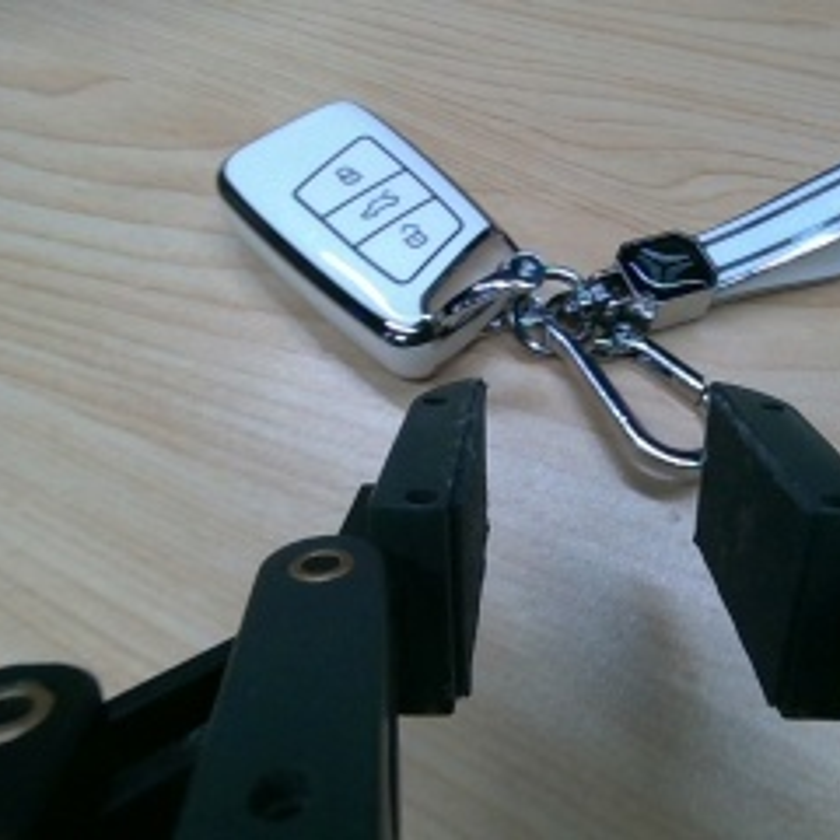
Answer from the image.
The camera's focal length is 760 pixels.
Operator: Give me the width of the key fob at (372, 236), please.
(A) 1.5 in
(B) 4.6 in
(C) 2.6 in
(D) 0.8 in
Robot: (A)
Operator: What distance separates the key fob at (372, 236) from the camera?
(A) 13.5 in
(B) 8.8 in
(C) 5.7 in
Robot: (C)
